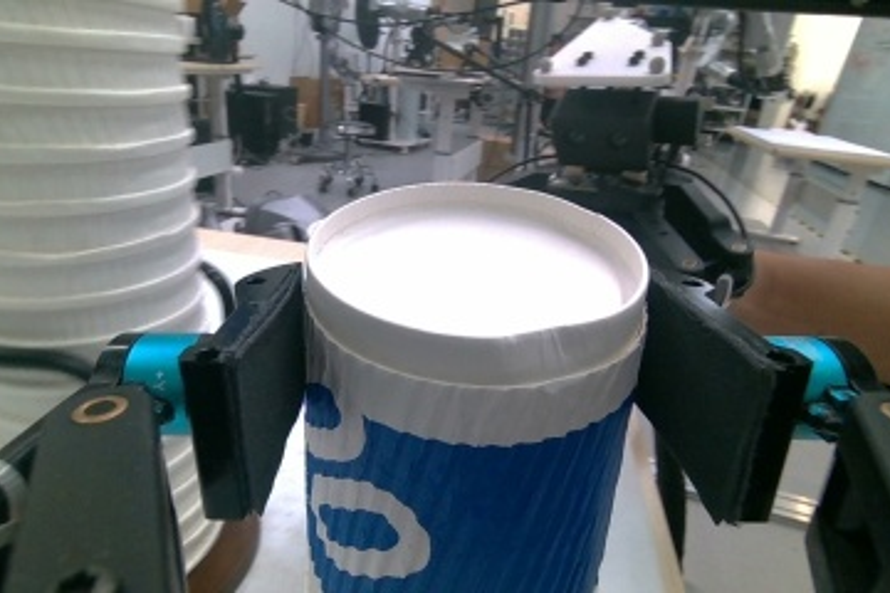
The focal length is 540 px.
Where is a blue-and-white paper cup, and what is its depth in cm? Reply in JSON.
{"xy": [431, 401], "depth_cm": 7.7}
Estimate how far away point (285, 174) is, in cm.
370.9
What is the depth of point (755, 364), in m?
0.07
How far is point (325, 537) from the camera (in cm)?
9.5
